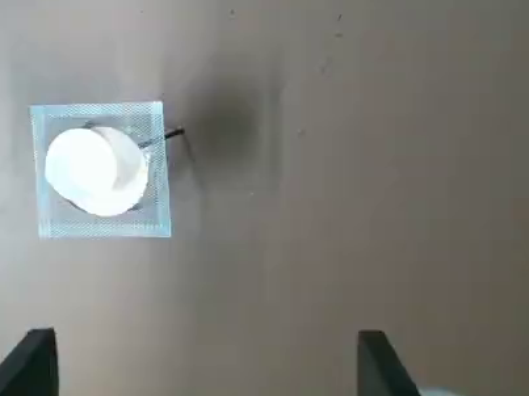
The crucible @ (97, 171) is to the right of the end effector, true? No
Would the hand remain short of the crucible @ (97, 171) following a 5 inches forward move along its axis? Yes
